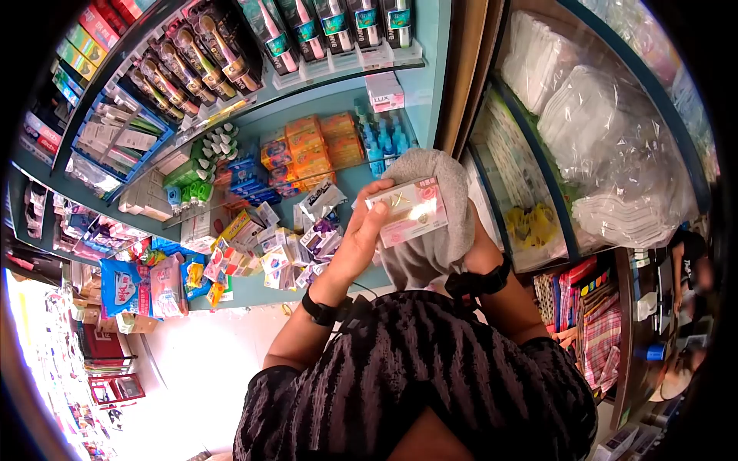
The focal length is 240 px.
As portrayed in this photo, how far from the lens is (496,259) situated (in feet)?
0.983

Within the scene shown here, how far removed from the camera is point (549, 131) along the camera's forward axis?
0.891 feet

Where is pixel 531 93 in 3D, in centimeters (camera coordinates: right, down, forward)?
(28.1, -24.3, 27.1)

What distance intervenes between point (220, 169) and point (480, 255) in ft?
3.021

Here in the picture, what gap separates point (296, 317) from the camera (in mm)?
338

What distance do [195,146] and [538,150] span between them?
3.154 ft

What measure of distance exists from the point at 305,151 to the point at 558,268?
3.999 feet

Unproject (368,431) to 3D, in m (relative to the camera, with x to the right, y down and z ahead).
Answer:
(0.002, 0.173, 0.157)

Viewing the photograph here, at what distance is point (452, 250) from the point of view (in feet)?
0.916

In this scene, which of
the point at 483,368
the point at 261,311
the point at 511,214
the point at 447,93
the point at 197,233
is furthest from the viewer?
the point at 261,311

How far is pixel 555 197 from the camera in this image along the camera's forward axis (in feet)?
0.931

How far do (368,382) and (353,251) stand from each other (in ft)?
0.507

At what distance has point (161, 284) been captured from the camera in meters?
0.841

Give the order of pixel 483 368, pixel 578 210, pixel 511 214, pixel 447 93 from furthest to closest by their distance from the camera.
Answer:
pixel 511 214, pixel 447 93, pixel 578 210, pixel 483 368

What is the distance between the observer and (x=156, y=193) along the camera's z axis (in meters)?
0.580

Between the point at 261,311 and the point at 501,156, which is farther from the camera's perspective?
the point at 261,311

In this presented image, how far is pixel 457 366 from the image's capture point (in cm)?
19.9

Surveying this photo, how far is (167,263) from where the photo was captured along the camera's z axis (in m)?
0.892

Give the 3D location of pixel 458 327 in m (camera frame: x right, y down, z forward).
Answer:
(0.104, 0.101, 0.236)

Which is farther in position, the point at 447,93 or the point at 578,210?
the point at 447,93

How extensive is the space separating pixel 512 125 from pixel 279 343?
1.942 feet

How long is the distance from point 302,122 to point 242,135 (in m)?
0.236
